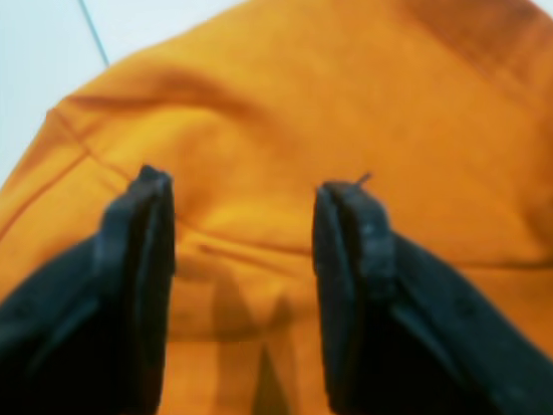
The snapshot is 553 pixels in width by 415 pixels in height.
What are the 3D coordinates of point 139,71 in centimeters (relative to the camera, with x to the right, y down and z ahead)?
(-4.1, -4.0, 16.5)

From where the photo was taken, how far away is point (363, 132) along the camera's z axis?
6.38 inches

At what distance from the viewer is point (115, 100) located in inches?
6.50

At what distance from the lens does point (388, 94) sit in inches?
6.47

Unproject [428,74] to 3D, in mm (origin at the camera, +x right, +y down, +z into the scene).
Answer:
(44, -38, 165)

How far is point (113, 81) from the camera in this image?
0.545 feet

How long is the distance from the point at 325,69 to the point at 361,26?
0.056 feet

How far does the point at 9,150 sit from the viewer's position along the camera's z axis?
16.8 cm

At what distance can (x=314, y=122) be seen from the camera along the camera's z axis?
16.1 centimetres

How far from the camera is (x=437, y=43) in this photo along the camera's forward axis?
0.167m

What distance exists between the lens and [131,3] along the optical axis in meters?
0.174

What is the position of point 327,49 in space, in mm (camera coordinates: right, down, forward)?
(15, -46, 166)

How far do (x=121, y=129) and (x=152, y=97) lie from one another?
0.013m

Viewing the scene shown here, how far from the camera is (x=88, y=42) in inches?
6.79
